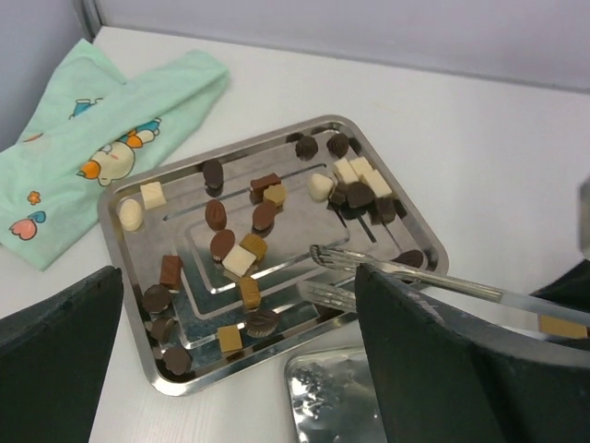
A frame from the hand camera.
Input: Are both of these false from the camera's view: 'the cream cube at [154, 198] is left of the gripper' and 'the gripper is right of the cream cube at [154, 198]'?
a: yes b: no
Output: b
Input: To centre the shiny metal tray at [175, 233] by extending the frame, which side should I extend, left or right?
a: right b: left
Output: b
